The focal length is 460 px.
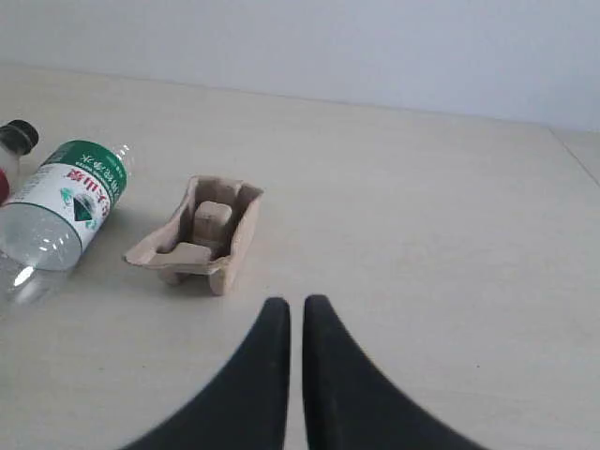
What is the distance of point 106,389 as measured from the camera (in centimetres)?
28.1

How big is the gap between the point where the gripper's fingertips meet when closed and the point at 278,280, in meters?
0.250

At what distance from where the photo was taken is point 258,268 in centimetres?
37.6

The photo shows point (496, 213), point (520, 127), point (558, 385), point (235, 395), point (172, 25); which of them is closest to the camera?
point (235, 395)

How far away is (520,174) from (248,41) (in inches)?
15.03

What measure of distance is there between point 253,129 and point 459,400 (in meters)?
0.382

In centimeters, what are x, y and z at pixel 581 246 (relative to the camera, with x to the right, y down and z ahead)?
(27.6, 3.9, 45.5)

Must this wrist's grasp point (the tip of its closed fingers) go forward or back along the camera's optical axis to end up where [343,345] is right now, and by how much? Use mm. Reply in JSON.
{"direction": "back", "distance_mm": 30}

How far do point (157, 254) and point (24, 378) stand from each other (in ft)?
0.343

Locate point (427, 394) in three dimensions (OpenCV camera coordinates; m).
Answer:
(0.084, 0.122, 0.303)

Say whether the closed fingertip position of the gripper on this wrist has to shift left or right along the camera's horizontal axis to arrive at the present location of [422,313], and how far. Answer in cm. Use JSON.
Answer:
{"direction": "right", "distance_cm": 9.6}

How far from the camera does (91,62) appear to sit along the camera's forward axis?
2.102 feet

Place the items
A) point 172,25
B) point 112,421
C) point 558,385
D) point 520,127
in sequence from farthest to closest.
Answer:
point 520,127 → point 172,25 → point 558,385 → point 112,421

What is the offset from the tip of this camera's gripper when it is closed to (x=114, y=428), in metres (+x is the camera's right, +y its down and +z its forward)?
(-0.103, 0.094, 0.143)

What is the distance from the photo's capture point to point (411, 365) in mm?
319

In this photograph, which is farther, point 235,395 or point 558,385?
point 558,385

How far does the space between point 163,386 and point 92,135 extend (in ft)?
1.071

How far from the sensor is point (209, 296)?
34.8cm

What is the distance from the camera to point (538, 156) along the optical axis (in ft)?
1.983

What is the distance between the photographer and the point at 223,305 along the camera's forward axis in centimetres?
34.3

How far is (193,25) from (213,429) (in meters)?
0.615

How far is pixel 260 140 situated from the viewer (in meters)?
0.549

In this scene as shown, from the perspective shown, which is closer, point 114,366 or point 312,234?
point 114,366

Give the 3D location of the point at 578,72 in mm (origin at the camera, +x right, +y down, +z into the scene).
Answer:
(379, -181, 632)

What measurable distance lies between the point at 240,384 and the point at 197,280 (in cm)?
29.1

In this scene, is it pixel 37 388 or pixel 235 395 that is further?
pixel 37 388

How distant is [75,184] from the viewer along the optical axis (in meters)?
0.346
